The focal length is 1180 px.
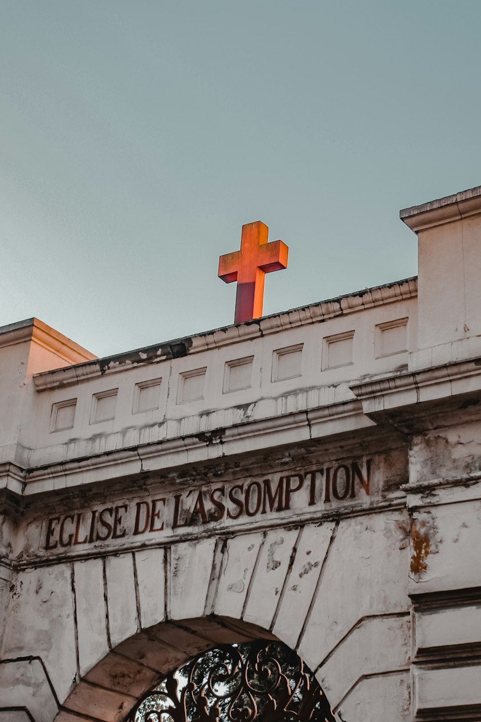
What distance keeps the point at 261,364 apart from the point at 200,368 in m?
0.54

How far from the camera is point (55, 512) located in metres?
9.10

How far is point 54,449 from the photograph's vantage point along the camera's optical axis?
30.6 ft

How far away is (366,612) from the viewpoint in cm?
746

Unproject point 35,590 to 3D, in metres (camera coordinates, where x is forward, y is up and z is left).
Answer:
(8.89, -1.74, 1.55)

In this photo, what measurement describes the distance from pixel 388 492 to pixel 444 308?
1275 millimetres

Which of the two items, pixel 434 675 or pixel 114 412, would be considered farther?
pixel 114 412

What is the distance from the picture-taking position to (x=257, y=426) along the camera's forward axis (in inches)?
321

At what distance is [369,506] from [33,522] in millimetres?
2871

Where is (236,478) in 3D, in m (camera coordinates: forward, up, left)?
(8.40, -0.84, 0.03)

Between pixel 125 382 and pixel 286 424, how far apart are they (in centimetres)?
177

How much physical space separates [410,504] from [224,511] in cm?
156

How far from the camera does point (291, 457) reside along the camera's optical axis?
8178 millimetres

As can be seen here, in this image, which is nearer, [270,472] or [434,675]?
[434,675]

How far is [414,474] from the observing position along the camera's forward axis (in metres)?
7.42

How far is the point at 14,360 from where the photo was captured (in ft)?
32.4

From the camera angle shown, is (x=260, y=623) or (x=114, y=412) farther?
(x=114, y=412)

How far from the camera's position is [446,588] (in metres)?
6.94

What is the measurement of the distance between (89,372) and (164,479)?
4.38 ft

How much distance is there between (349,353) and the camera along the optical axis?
27.6 ft

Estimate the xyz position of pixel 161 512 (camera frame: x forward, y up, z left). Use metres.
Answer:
(8.62, -1.11, 0.58)
